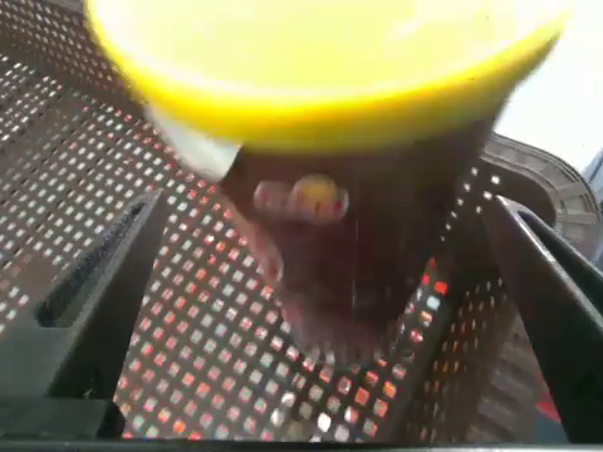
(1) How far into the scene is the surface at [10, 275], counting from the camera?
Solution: About 284 millimeters from the camera.
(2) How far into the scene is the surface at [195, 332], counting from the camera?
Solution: About 264 millimeters from the camera.
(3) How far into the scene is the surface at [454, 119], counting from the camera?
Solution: About 65 millimeters from the camera.
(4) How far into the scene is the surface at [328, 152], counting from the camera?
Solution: About 66 millimeters from the camera.
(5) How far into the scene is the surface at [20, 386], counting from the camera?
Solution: About 67 millimeters from the camera.
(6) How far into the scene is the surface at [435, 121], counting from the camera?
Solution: About 63 millimeters from the camera.
